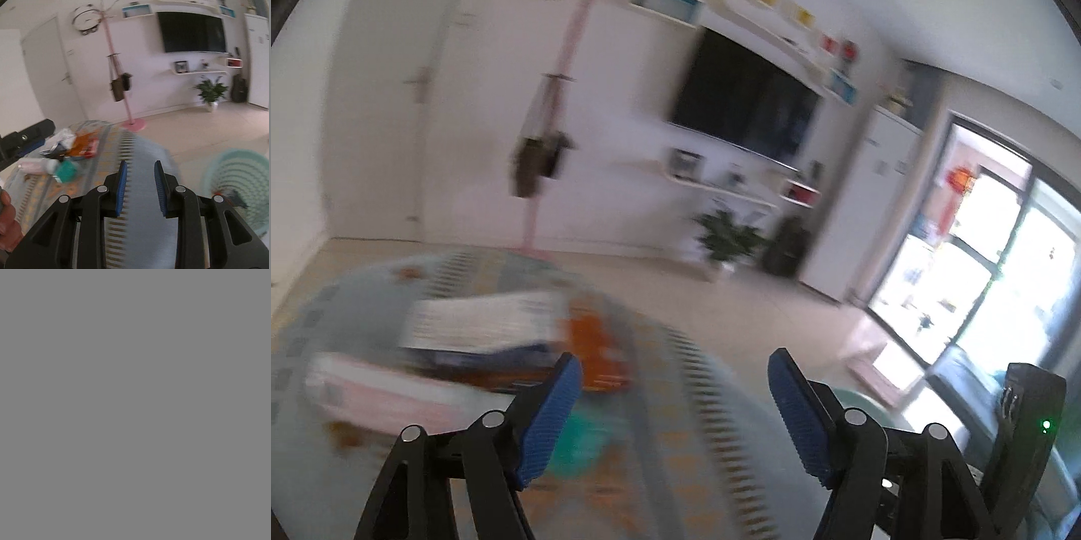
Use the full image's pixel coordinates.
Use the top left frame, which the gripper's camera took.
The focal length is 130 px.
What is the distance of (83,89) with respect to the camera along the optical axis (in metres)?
1.664

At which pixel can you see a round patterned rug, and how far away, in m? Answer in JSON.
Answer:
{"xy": [148, 157], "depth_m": 0.273}

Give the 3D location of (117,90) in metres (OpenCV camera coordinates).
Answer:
(-0.198, -0.501, 1.388)

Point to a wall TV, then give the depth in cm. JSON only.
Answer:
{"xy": [191, 31], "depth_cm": 114.6}

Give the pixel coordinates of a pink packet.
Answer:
[31, 166]

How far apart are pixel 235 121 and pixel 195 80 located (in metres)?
0.830

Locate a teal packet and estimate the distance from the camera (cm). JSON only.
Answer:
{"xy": [67, 170], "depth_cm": 26.2}

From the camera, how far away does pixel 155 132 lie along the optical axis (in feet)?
5.160

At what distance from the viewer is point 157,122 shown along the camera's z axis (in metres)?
1.734

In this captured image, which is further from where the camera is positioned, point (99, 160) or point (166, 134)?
point (166, 134)

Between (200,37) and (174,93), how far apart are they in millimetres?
963

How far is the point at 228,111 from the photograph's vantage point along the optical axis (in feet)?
5.045

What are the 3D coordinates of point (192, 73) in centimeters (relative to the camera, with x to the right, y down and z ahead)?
(78.9, -84.4, 147.1)

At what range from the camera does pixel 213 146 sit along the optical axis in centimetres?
113.5

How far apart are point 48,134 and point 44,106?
2.203 meters

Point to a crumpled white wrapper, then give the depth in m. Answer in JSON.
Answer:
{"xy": [65, 135], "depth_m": 0.299}

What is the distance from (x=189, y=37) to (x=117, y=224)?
192.5 cm

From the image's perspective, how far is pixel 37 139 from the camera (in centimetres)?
11.6

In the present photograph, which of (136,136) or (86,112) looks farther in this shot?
(86,112)

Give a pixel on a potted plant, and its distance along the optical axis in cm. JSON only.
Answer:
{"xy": [211, 93], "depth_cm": 142.0}

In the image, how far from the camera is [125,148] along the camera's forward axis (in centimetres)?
30.4

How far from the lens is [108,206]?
0.217ft

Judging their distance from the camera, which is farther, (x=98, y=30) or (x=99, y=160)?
(x=98, y=30)
